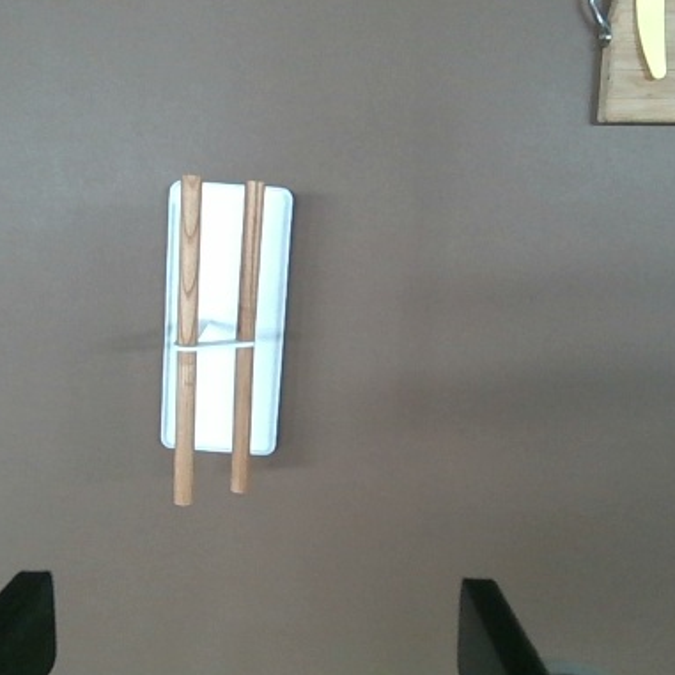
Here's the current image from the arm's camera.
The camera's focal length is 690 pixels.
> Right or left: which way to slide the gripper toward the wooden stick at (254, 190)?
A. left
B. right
A
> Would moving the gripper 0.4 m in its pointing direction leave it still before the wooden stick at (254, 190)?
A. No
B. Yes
A
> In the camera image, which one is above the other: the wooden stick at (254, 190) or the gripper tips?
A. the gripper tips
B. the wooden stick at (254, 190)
B
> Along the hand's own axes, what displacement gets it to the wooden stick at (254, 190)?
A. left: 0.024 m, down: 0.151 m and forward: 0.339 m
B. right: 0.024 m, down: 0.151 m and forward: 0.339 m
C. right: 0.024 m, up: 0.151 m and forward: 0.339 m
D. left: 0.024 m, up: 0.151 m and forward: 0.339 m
D
